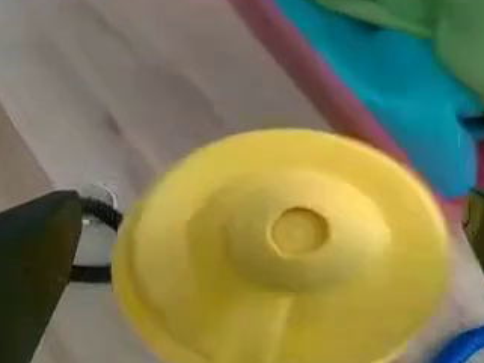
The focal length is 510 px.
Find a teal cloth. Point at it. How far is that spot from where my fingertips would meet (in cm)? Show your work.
Where the fingertips would meet: at (266, 216), depth ~ 10.9 cm
Teal cloth: at (395, 106), depth ~ 24.6 cm
Forward = object depth - fingertip depth = 24.6 - 10.9 = 13.7 cm
Right of the fingertips ~ 7.7 cm
Down from the fingertips ~ -3.1 cm
Distance = sqrt(forward**2 + right**2 + down**2) = sqrt(13.7**2 + 7.7**2 + (-3.1)**2) = 16.0 cm
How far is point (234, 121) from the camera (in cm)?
25.4
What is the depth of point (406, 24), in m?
0.255
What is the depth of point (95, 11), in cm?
28.0
